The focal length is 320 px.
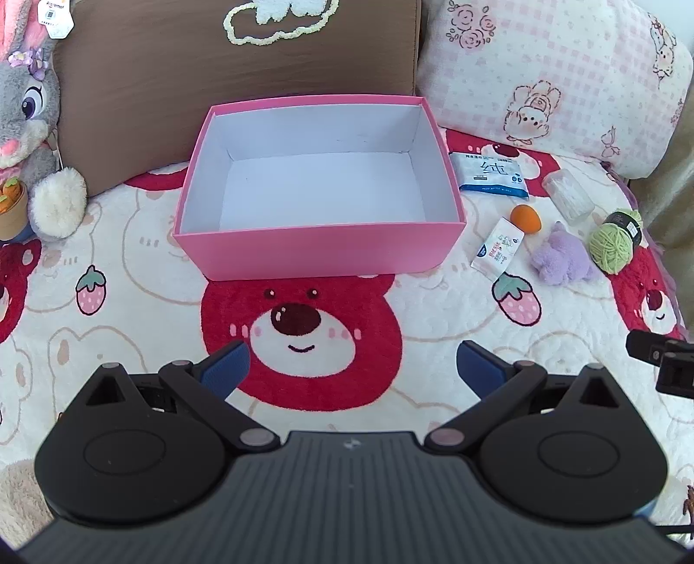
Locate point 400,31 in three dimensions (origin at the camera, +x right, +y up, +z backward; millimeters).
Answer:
(69, 319, -351)

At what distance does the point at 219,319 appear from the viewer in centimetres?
34.9

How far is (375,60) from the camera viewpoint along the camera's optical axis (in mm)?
376

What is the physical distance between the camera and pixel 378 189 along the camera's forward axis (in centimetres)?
43.9

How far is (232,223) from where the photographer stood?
16.14 inches

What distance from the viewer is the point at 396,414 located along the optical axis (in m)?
0.31

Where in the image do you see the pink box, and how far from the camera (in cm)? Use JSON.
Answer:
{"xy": [321, 243], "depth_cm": 30.9}

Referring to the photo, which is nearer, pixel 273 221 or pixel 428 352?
pixel 428 352

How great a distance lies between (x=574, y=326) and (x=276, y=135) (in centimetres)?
48.6

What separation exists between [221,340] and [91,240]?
0.974ft

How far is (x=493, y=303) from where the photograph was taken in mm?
371

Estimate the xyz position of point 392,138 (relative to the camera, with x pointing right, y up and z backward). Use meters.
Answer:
(0.063, 0.187, -0.443)

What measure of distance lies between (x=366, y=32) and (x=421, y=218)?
265 millimetres

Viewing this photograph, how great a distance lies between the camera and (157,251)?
0.39 meters

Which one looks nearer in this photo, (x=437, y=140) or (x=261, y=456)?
(x=261, y=456)

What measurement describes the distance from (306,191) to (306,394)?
26.2cm

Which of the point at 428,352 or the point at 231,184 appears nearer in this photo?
the point at 428,352

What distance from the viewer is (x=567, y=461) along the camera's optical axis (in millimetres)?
45
